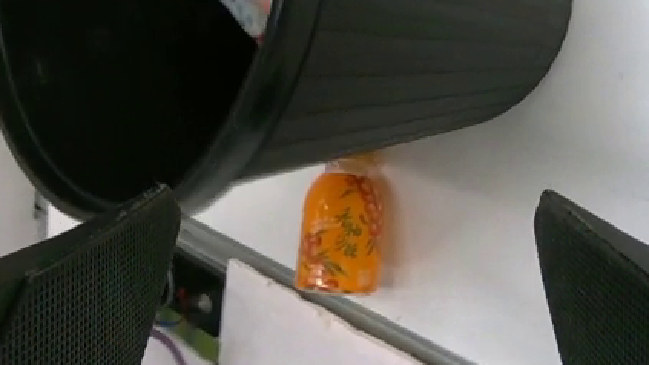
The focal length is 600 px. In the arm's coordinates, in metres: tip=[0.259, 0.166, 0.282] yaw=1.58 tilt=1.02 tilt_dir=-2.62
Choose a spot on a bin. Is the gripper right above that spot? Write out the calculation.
Bin: pixel (422, 8)
Where the gripper would land: (647, 146)
Error right in the image ≈ -0.044 m
Error up in the image ≈ 0.063 m
Image right, in the arm's axes = (cos(yaw), sin(yaw)) = (cos(1.58), sin(1.58)) = (-0.009, 1.000)
Image up, in the arm's axes = (-sin(yaw), cos(yaw)) = (-1.000, -0.009)
Move = error right · image right + error up · image up = -0.044 · (-0.009, 1.000) + 0.063 · (-1.000, -0.009) = (-0.063, -0.045) m
Target = tip + move = (0.259, 0.166) + (-0.063, -0.045) = (0.196, 0.121) m
Length of the move = √((-0.063)² + (-0.045)²) = 0.077 m
Lined up (within 0.02 m)? 0.077 ≥ 0.02, so no
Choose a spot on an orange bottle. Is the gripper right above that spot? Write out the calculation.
Orange bottle: pixel (344, 209)
Where the gripper would land: (647, 146)
Error right in the image ≈ -0.198 m
Error up in the image ≈ -0.054 m
Image right, in the arm's axes = (cos(yaw), sin(yaw)) = (cos(1.58), sin(1.58)) = (-0.009, 1.000)
Image up, in the arm's axes = (-sin(yaw), cos(yaw)) = (-1.000, -0.009)
Move = error right · image right + error up · image up = -0.198 · (-0.009, 1.000) + (-0.054) · (-1.000, -0.009) = (0.056, -0.198) m
Target = tip + move = (0.259, 0.166) + (0.056, -0.198) = (0.315, -0.032) m
Length of the move = √(0.056² + (-0.198)²) = 0.206 m
Lined up (within 0.02 m)? 0.206 ≥ 0.02, so no
